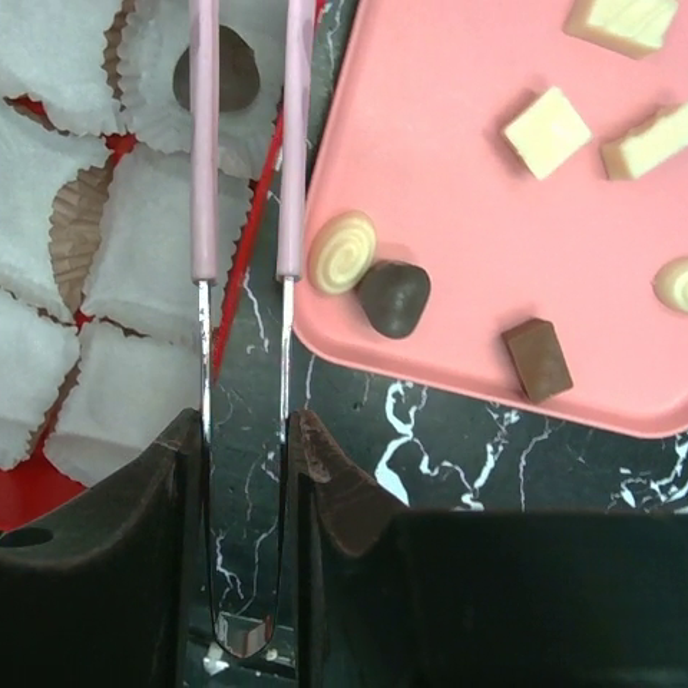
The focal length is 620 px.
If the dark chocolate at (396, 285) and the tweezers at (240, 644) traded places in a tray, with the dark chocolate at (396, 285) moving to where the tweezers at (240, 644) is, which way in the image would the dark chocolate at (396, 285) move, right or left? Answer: left
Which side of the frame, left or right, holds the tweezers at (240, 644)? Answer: left
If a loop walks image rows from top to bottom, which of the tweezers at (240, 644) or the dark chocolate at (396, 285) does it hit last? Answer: the tweezers
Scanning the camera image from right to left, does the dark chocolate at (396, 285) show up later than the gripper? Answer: no
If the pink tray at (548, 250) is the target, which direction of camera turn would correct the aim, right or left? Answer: right
